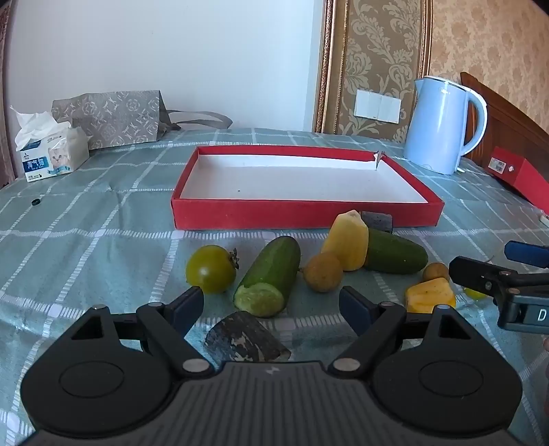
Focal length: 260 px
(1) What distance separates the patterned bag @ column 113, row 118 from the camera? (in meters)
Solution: Approximately 0.448 meters
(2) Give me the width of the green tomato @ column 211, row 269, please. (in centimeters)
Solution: Approximately 3.6 centimeters
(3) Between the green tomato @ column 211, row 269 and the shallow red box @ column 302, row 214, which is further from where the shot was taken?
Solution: The shallow red box
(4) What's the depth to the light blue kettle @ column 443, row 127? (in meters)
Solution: Approximately 0.475 meters
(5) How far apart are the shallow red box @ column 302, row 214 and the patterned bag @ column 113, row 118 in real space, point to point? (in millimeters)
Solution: Approximately 485 millimeters
